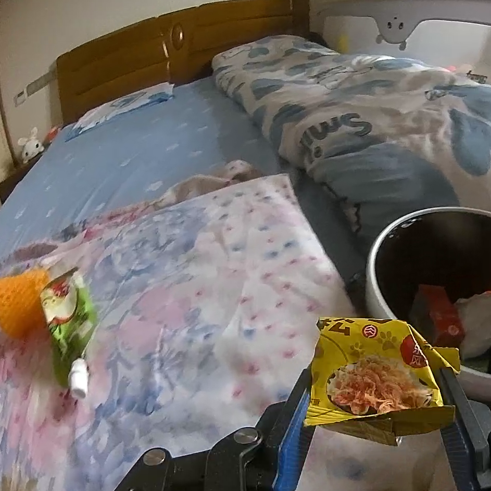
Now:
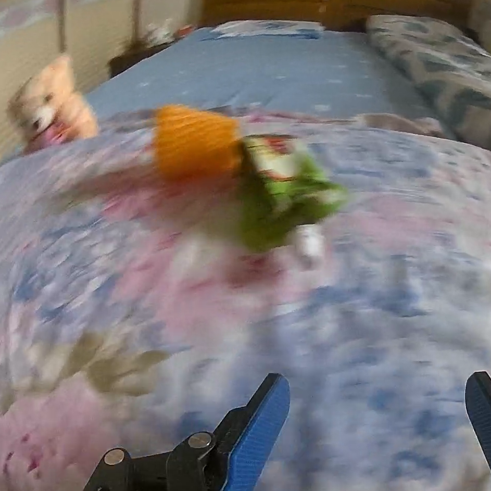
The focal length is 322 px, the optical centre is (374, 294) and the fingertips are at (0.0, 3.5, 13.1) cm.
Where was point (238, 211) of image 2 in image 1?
[52, 356]
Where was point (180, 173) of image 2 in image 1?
[21, 332]
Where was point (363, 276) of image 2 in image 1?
[122, 386]
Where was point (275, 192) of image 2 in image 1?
[59, 338]
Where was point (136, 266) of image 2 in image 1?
[13, 420]
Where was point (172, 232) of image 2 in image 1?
[26, 385]
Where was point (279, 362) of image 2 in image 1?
[83, 472]
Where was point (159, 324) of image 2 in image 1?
[30, 459]
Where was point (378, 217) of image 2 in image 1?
[140, 318]
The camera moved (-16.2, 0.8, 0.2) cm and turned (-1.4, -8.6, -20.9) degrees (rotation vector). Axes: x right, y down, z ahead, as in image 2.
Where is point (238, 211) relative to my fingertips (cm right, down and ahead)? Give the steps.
Match in image 1: (52, 356)
Lens distortion: too large to triangulate
Depth ≈ 22.0 cm
Right of the camera ≈ -10.2 cm
Down from the camera ≈ -6.2 cm
Offset = (right, down, depth) - fingertips = (-10.2, -6.2, 22.0) - (0.0, 3.5, 13.1) = (-10.2, -9.7, 8.9) cm
Between the fingers? no
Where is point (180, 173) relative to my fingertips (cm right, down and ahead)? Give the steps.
Match in image 1: (21, 332)
Lens distortion: too large to triangulate
Depth ≈ 22.4 cm
Right of the camera ≈ -16.6 cm
Down from the camera ≈ -10.4 cm
Offset = (right, down, depth) - fingertips = (-16.6, -10.4, 22.4) - (0.0, 3.5, 13.1) = (-16.6, -13.9, 9.3) cm
Between the fingers? no
